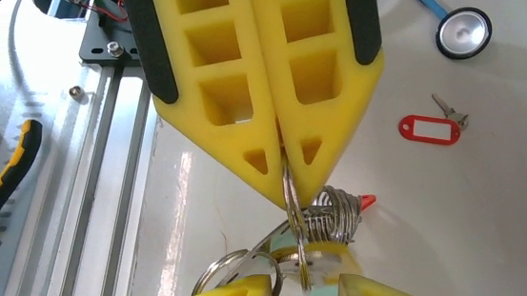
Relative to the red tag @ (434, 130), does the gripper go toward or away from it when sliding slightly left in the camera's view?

away from

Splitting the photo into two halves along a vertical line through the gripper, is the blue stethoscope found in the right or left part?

right

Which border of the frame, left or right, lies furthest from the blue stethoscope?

left

